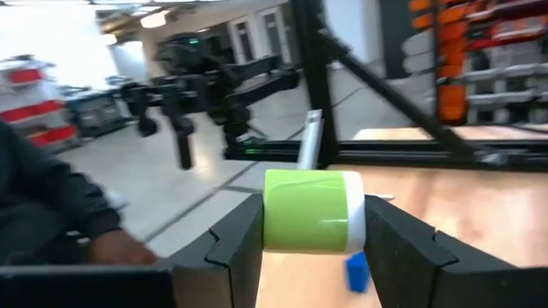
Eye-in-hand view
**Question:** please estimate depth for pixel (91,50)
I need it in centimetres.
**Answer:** 480.4 centimetres.

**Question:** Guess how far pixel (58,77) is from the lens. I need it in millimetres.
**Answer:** Maybe 4553 millimetres.

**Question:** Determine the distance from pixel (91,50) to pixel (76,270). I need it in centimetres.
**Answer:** Around 583.9 centimetres.

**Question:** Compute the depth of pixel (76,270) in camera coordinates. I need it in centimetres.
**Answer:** Maybe 3.6 centimetres.

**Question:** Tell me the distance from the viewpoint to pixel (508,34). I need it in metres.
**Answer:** 1.610 metres or so.

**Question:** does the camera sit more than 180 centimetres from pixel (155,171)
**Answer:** yes

